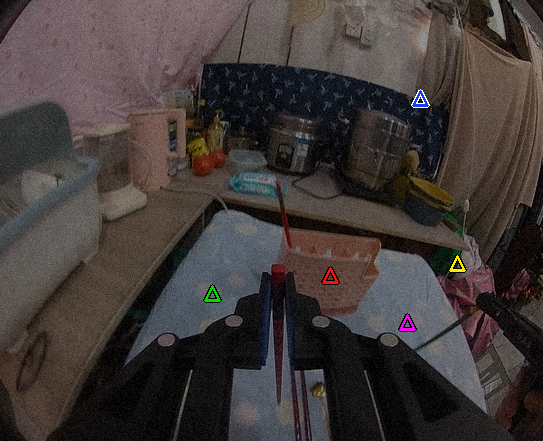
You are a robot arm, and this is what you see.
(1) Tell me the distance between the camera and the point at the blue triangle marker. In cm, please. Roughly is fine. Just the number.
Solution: 97
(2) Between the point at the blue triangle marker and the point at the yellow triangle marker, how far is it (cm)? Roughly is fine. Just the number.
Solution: 98
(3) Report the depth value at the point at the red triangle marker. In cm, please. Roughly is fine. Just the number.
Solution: 33
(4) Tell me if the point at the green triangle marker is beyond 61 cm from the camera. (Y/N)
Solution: N
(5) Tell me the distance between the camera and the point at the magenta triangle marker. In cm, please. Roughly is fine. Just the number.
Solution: 38
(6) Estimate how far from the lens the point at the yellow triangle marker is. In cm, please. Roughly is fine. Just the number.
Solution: 78
